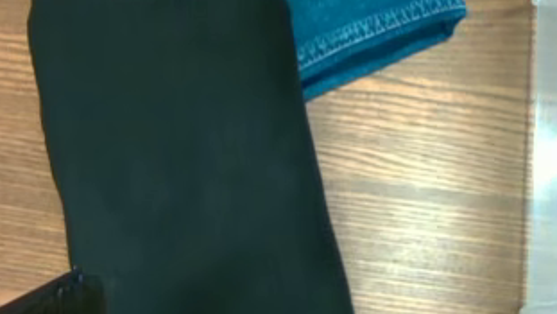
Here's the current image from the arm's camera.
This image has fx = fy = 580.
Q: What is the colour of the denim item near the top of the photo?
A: Blue
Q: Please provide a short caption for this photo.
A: Dark fabric and denim on wood
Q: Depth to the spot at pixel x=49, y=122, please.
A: 0.322m
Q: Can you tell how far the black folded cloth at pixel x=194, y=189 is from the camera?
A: 0.318m
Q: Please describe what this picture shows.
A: A large piece of black fabric lies on a wood-grain surface, partly covering a blue denim item, with a pale, shiny strip along the right edge and a dark object in the lower left corner.
